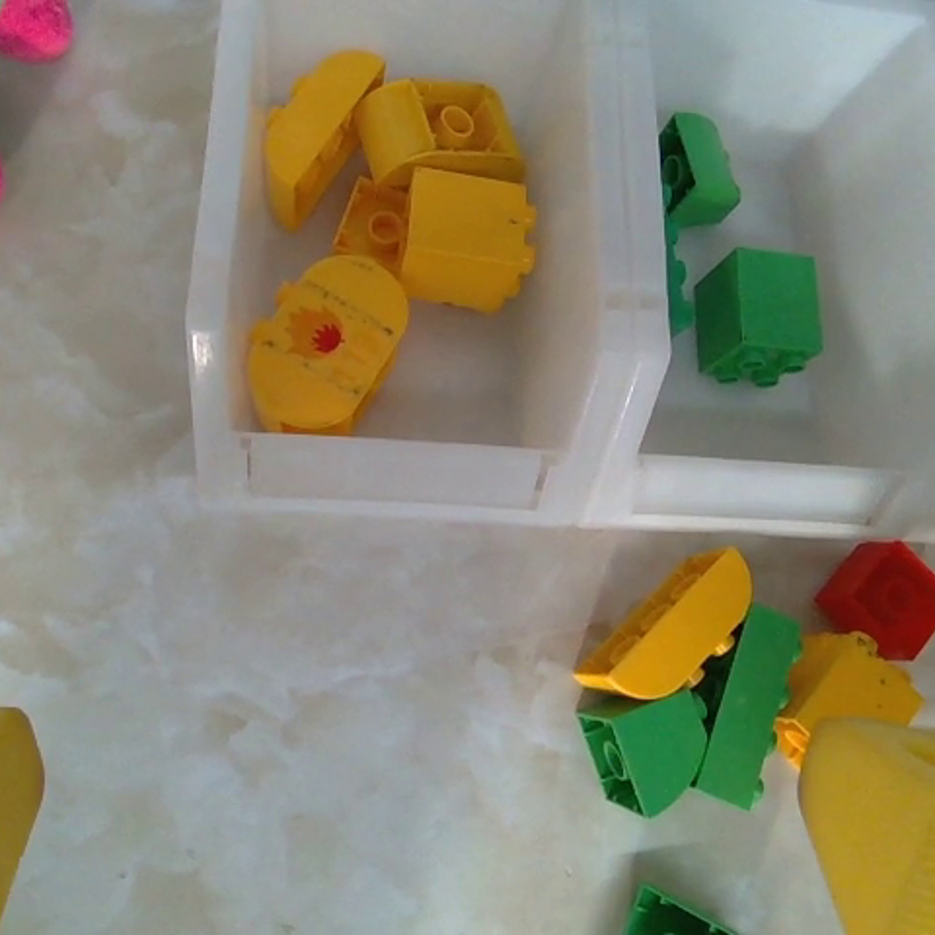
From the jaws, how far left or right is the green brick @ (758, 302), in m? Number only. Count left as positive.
-0.122
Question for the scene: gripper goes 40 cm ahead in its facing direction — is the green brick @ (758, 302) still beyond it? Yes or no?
No
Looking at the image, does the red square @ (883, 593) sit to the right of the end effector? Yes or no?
Yes
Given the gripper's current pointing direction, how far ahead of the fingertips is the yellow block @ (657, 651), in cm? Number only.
12.6
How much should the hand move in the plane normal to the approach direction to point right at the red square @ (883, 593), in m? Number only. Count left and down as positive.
(-0.165, 0.085)
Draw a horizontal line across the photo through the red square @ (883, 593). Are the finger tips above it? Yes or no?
No
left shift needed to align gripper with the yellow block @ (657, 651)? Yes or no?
No
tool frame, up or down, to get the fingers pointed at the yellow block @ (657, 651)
down
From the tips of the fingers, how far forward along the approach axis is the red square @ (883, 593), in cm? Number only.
15.7
